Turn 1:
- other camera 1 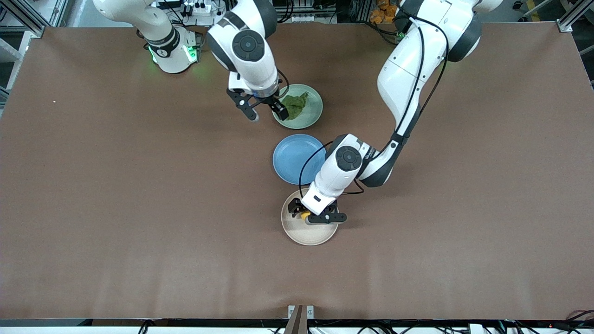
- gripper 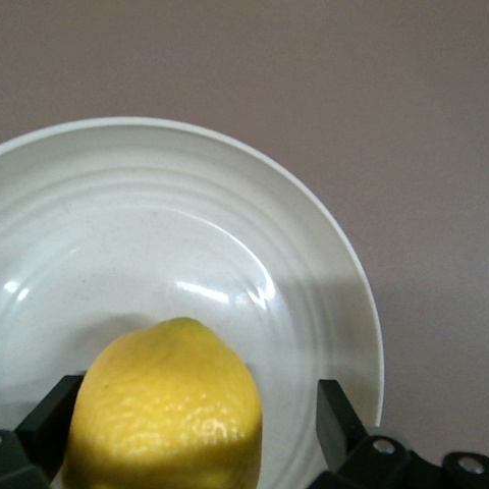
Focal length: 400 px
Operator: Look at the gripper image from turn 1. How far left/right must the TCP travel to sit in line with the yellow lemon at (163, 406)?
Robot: left by 0.3 in
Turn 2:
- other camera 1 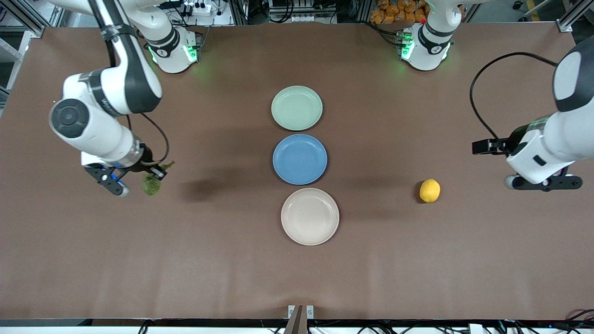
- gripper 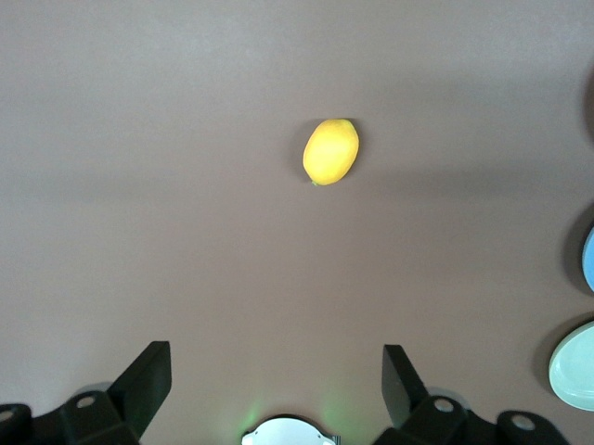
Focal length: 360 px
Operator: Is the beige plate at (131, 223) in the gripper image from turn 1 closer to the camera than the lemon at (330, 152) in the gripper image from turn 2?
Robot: yes
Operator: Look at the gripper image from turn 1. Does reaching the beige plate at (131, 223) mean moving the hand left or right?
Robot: left
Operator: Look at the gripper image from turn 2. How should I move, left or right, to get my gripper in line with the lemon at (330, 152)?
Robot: right
